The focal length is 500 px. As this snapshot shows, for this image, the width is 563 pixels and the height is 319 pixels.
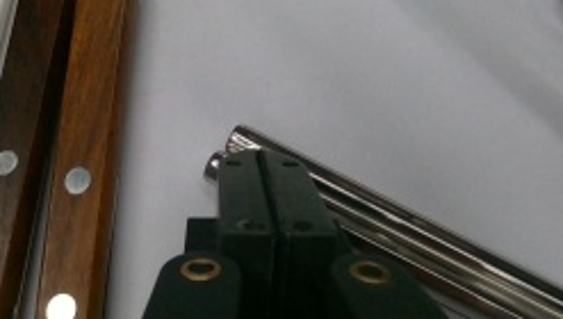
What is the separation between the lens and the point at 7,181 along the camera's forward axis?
10.2 centimetres

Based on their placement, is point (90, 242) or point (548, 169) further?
point (548, 169)

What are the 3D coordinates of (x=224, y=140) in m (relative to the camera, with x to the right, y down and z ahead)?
(-0.014, -0.005, 0.119)

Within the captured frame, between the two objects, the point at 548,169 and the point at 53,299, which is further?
the point at 548,169

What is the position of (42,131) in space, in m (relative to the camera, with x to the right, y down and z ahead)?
(-0.056, -0.007, 0.109)

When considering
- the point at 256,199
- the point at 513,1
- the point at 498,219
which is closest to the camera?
the point at 256,199

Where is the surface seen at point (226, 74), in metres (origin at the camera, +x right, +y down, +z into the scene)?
(-0.014, -0.022, 0.126)

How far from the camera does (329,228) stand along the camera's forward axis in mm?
73

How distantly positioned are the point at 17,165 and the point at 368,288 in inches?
3.17

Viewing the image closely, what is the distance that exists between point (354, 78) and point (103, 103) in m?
0.062

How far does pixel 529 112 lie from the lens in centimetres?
12.6

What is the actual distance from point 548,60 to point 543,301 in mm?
68

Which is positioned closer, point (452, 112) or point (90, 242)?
point (90, 242)

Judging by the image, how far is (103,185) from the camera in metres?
0.103

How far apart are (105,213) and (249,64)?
2.08 inches

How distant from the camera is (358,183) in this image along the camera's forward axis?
0.108 meters

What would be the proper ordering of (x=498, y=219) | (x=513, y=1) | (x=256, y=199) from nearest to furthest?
(x=256, y=199) < (x=498, y=219) < (x=513, y=1)

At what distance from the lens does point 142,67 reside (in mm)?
127

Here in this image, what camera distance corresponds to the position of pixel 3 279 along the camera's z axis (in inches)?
3.69

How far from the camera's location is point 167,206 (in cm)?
11.2

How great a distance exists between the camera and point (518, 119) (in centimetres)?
12.5

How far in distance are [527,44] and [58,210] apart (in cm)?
12.0
